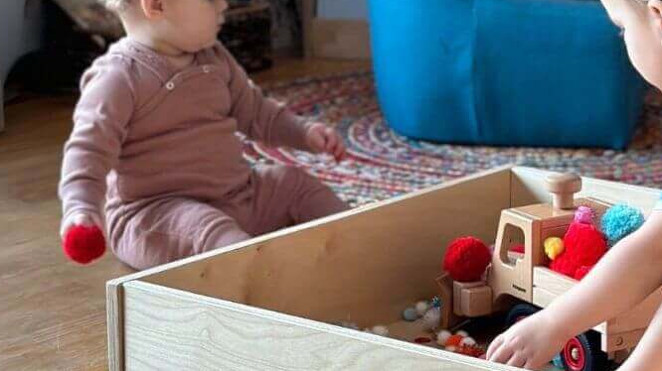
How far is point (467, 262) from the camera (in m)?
2.367
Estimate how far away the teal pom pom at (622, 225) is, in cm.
227.7
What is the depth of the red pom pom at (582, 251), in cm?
227.1
